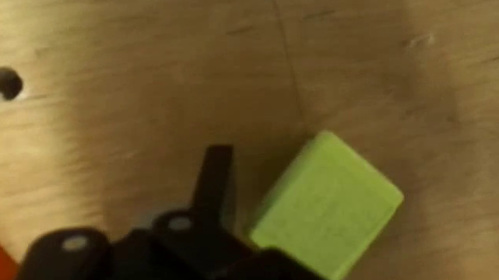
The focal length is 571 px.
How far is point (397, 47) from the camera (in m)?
0.175
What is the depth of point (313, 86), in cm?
17.2
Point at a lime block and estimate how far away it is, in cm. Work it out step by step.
Position in the image: (329, 206)
Edge pixels: (279, 177), (369, 247)
Size in the image = √((369 − 279)² + (247 − 177)²) = 114 px
Physical size ≈ 2.9 cm
Distance = focal length × physical size / size in the image = 571 × 2.9 / 114 = 14.5 cm
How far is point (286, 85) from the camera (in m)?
0.171
